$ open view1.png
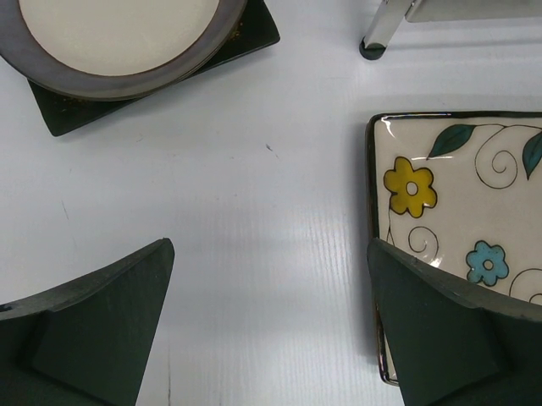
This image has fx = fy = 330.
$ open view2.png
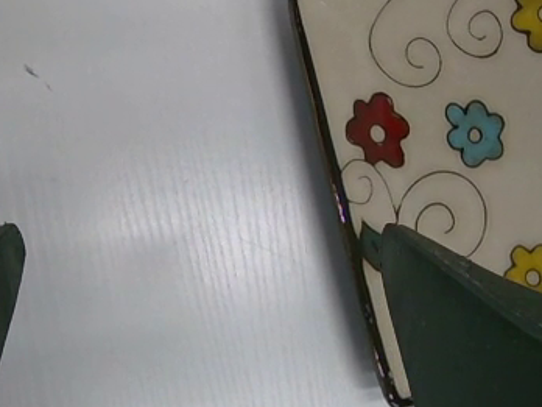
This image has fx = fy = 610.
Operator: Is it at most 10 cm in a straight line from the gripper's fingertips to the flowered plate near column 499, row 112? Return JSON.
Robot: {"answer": false}
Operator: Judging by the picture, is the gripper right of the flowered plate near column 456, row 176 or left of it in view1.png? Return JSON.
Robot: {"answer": "left"}
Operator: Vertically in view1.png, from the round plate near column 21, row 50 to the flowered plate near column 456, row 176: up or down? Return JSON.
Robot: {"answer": "down"}
